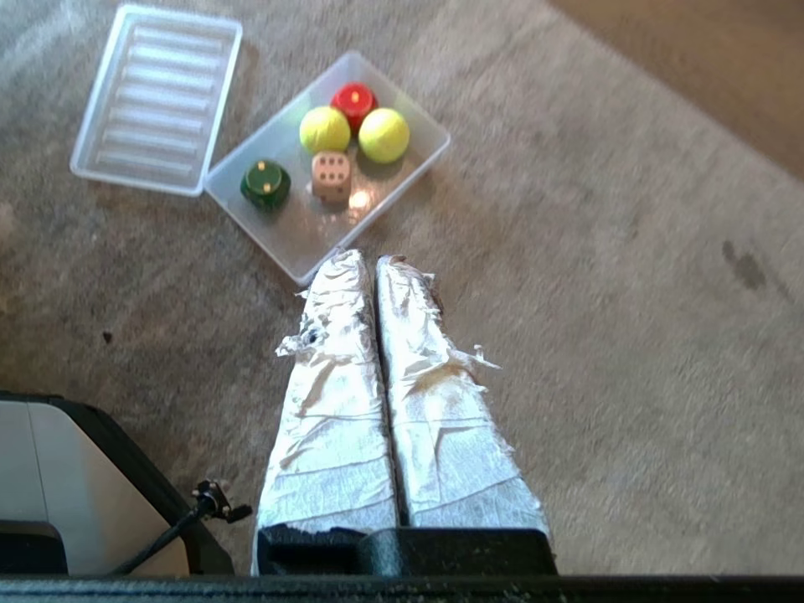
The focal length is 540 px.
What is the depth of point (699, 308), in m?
0.696
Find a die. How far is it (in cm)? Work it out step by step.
Position in the image: (331, 166)
Endpoints: (331, 152), (331, 203)
Size in the image = 203 - 152 = 51 px
Actual size ~ 6.4 cm
Distance from the camera = focal length * actual size / size in the image = 540 * 6.4 / 51 = 67.8 cm
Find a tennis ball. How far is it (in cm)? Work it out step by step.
Position in the image: (383, 131)
Endpoints: (365, 154), (403, 117)
Size in the image = sqrt((403 - 365)**2 + (154 - 117)**2) = 53 px
Actual size ~ 6.5 cm
Distance from the camera = focal length * actual size / size in the image = 540 * 6.5 / 53 = 66.2 cm
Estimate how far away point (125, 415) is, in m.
0.665
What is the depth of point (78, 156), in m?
0.728
